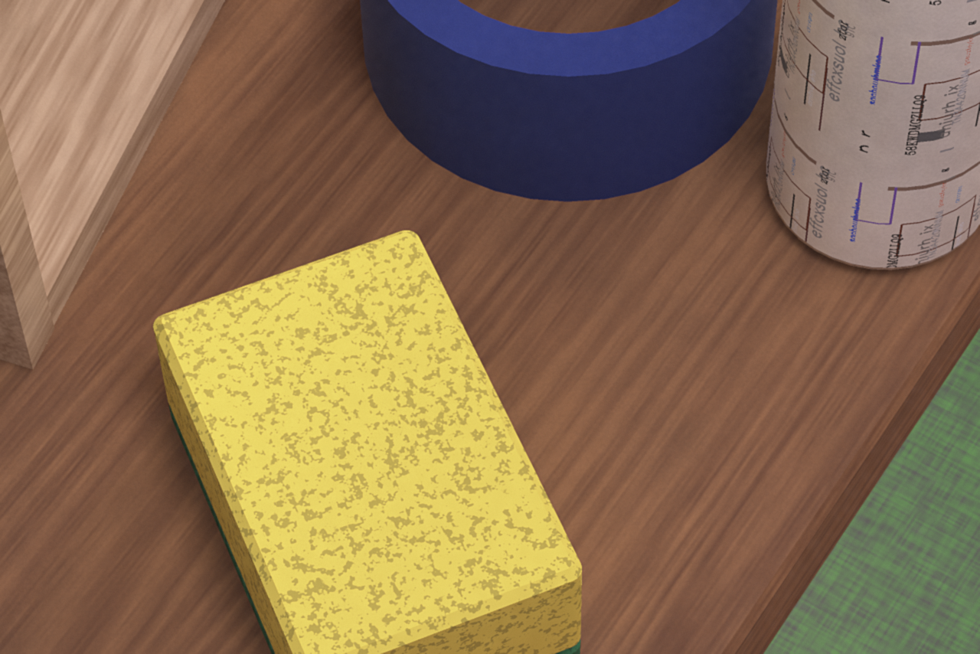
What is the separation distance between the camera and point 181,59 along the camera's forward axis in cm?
73.8

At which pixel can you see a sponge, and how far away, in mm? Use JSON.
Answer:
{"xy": [367, 465], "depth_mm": 638}

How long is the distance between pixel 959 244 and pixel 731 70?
0.066m

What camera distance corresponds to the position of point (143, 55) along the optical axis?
732mm

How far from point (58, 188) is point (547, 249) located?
0.375 feet

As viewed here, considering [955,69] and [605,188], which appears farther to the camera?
[605,188]

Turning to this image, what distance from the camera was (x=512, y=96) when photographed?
0.692 meters

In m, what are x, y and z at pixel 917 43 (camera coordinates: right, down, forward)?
(0.089, -0.059, 0.636)

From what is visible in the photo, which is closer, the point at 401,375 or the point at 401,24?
the point at 401,375

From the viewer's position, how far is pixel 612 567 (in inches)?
26.33

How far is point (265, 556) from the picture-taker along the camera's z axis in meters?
0.627

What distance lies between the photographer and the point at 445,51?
68.9 centimetres

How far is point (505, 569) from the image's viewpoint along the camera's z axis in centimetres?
62.4

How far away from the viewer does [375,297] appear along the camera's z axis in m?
0.661

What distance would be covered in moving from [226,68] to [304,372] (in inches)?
4.80

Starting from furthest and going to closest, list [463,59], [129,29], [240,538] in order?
[129,29], [463,59], [240,538]

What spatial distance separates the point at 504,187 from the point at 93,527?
12.8 centimetres

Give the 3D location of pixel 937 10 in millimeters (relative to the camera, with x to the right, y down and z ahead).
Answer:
(92, -65, 627)
